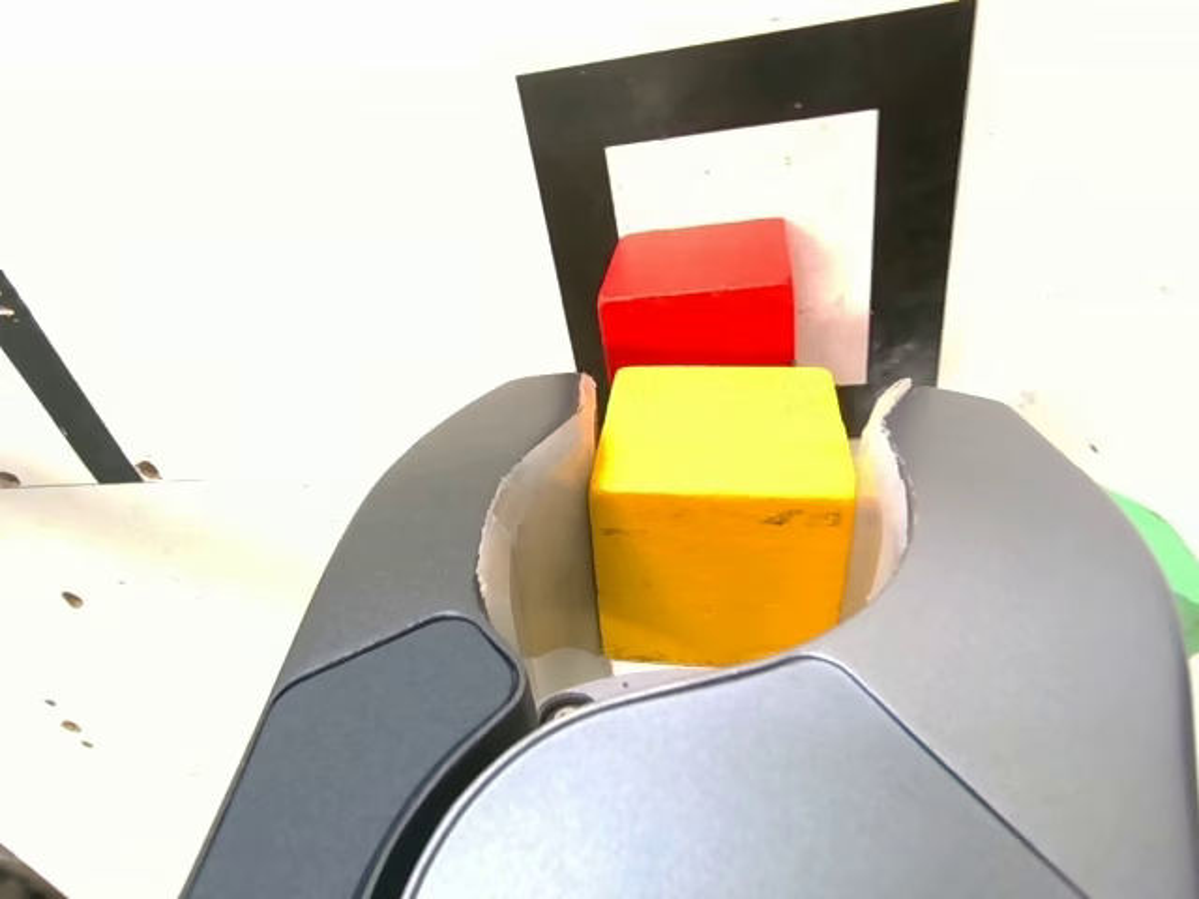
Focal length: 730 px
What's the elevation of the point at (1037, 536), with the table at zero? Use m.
0.121 meters
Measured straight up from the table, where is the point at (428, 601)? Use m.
0.131 meters
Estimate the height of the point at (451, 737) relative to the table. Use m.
0.146 meters
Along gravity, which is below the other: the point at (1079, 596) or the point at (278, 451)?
the point at (278, 451)
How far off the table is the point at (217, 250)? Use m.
0.000 meters
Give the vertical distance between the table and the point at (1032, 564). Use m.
0.125 meters
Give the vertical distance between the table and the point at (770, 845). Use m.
0.155 meters
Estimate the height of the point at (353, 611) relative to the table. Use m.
0.133 meters
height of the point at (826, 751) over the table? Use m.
0.147 meters
